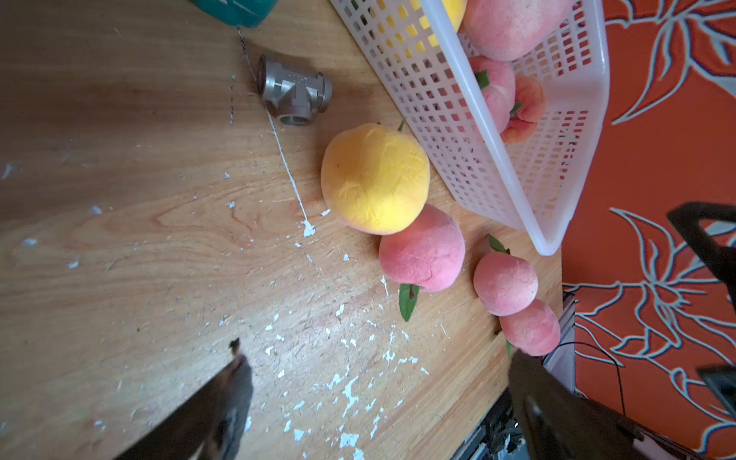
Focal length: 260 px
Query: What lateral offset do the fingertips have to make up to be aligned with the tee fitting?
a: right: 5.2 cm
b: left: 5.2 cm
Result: b: left: 5.2 cm
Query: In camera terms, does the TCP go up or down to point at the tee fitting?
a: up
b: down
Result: a: up
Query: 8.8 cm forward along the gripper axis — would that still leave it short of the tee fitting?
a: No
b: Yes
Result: b: Yes
